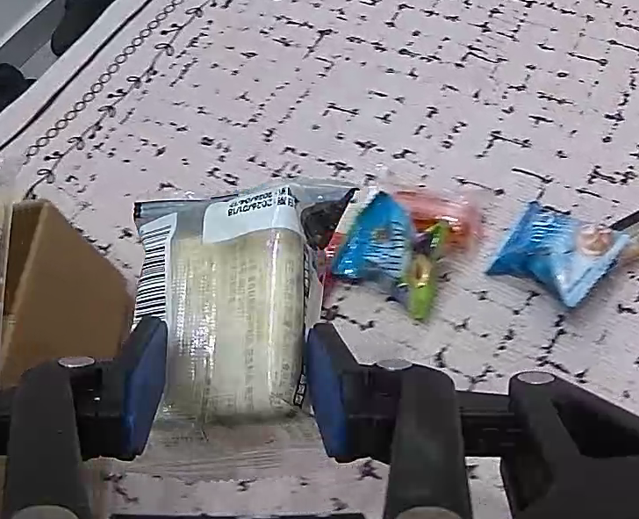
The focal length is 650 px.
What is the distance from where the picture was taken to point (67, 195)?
16.89 inches

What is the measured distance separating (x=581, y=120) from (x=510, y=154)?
49mm

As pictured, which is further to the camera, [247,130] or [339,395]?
[247,130]

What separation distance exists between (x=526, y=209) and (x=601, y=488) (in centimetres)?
27.8

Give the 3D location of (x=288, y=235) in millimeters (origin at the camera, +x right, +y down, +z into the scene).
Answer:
(-7, -5, 145)

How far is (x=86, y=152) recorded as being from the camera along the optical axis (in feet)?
1.48

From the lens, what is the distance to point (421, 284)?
0.31 meters

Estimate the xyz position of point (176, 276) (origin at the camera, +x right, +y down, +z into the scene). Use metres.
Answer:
(-0.033, 0.004, 0.151)

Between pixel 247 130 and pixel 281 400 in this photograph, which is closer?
pixel 281 400

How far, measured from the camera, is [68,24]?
4.375ft

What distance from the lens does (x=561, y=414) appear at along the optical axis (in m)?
0.09

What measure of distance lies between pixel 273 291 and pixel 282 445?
34 mm

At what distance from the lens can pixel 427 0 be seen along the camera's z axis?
43.2cm

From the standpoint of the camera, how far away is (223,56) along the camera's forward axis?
1.509ft

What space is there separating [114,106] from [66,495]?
0.45 metres

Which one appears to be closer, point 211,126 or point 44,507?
point 44,507

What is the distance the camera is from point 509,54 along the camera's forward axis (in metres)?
0.39

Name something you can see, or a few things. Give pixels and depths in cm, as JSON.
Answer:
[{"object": "pale wrapped cake", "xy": [233, 292], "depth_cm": 14.3}]
